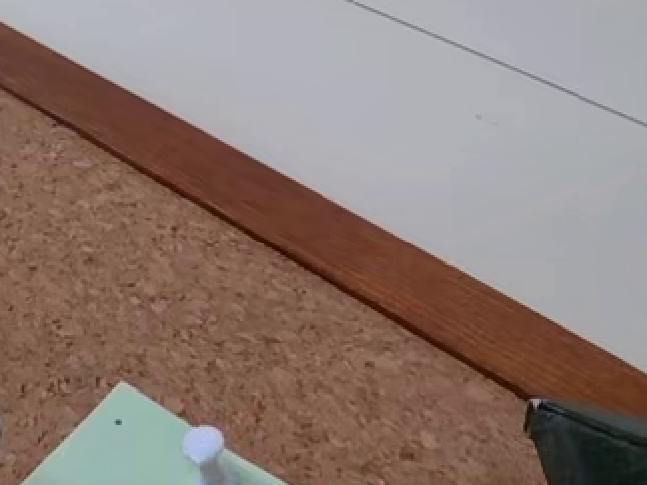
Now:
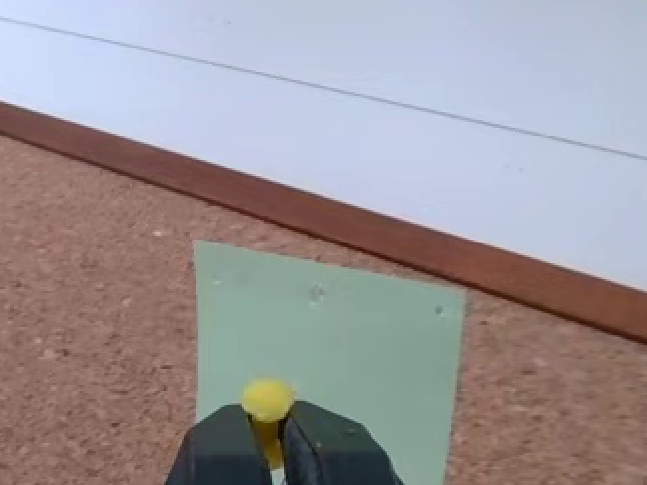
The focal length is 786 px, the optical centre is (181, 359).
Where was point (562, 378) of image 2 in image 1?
[452, 471]
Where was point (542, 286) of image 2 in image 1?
[461, 318]
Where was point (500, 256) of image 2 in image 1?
[418, 261]
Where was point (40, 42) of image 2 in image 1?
out of view
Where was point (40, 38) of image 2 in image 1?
out of view
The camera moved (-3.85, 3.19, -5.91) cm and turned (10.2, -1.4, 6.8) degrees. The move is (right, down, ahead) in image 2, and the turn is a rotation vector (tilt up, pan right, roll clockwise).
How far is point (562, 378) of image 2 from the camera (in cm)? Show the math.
Same point in image 1: (452, 471)
Lens distortion: small
Without the rotation = (452, 471) rotated by (-10.2, 1.4, -6.8) degrees = (505, 584)
Disparity in y = 584 - 378 = 206 px
Pixels from centre = 584 - 359 = 225 px
Depth = (focal length × move down - pixels from centre × move ahead) / disparity = (786 × 3.19 - 225 × (-5.91)) / 206 = (2507.34 - (-1329.75)) / 206 = 3837.09 / 206 = 18.6 cm
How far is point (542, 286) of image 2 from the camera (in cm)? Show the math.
Same point in image 1: (461, 318)
Lens distortion: small
Without the rotation = (461, 318) rotated by (-10.2, 1.4, -6.8) degrees = (485, 424)
Disparity in y = 424 - 286 = 138 px
Pixels from centre = 424 - 359 = 65 px
Depth = (focal length × move down - pixels from centre × move ahead) / disparity = (786 × 3.19 - 65 × (-5.91)) / 138 = (2507.34 - (-384.15)) / 138 = 2891.49 / 138 = 21.0 cm
